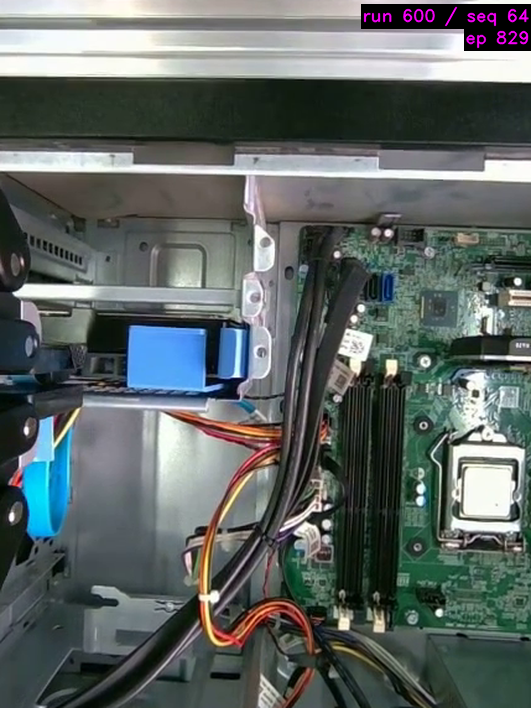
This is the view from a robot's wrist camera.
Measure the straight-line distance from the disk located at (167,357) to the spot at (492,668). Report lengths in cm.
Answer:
27 cm
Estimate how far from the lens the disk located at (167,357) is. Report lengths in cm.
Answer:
16 cm
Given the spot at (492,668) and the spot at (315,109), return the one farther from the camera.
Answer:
the spot at (492,668)
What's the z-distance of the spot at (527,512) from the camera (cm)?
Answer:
30 cm
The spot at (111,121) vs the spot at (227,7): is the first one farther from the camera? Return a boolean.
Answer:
false
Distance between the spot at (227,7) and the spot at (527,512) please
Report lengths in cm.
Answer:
37 cm
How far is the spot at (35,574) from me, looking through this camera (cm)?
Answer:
29 cm
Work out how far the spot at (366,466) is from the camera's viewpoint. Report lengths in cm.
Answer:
29 cm
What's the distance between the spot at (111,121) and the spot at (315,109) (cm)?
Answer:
6 cm
